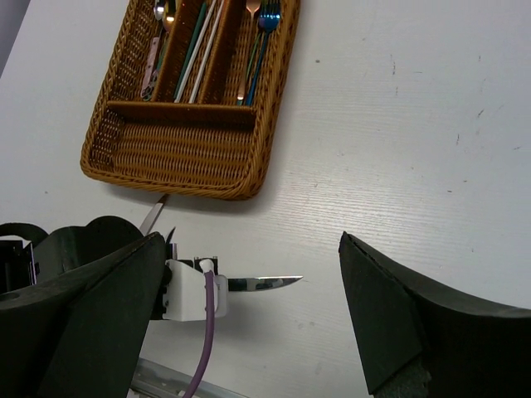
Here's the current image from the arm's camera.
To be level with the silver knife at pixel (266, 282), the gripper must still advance 0.111 m.
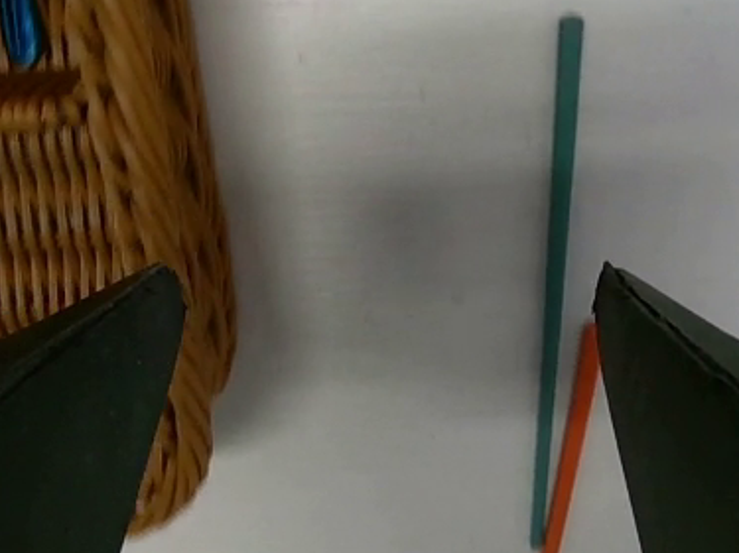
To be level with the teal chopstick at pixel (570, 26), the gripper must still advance 0.102 m.
